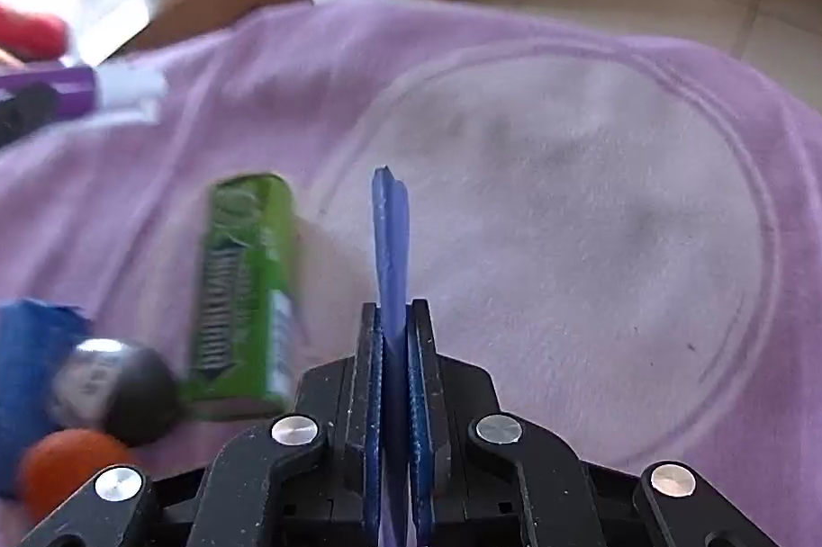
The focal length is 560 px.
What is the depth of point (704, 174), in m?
0.15
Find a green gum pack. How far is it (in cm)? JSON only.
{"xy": [241, 291], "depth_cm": 15.9}
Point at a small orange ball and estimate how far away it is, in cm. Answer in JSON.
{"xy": [71, 471], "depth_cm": 11.8}
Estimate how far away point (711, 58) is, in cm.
18.3
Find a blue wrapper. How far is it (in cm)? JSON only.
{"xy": [20, 389], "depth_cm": 14.6}
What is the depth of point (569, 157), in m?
0.17
